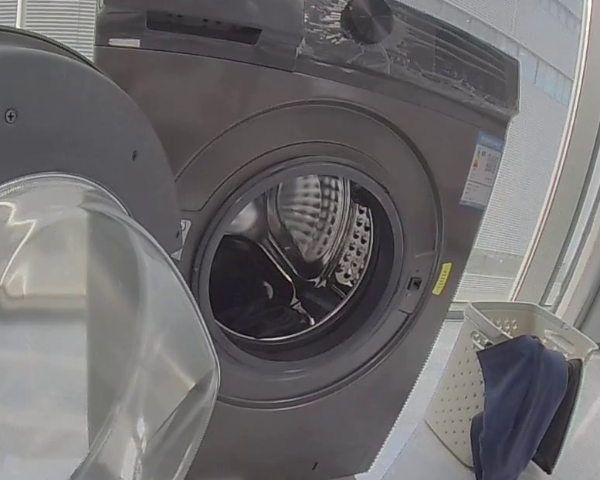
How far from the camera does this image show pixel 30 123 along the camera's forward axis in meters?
0.179

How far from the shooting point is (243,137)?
463mm

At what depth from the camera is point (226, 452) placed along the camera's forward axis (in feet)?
2.022

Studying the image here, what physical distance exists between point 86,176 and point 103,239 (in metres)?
0.045

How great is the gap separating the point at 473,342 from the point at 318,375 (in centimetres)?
51.5

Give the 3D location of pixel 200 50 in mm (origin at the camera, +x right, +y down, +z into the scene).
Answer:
(-93, -202, 404)

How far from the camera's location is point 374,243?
25.50 inches

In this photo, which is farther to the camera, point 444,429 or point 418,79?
point 444,429

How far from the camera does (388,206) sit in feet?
1.900

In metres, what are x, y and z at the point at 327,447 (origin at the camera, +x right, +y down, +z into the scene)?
(0.071, 0.385, 0.717)

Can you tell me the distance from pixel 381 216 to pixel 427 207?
2.94 inches

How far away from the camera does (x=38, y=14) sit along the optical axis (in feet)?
2.958

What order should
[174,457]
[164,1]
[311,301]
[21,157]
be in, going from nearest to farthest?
[21,157] < [174,457] < [164,1] < [311,301]

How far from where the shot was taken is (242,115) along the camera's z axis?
0.449 meters

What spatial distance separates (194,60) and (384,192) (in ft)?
0.980

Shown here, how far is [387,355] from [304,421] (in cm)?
18.1

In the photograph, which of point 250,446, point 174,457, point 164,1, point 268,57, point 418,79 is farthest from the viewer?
point 250,446

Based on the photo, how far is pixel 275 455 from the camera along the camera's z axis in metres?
0.667

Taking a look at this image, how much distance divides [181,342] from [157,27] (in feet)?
1.033

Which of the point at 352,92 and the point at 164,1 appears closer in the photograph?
the point at 164,1

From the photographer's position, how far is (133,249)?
0.262 meters

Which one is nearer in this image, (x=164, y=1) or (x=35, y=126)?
(x=35, y=126)

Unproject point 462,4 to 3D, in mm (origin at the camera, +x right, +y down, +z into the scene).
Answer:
(671, -903, 1501)
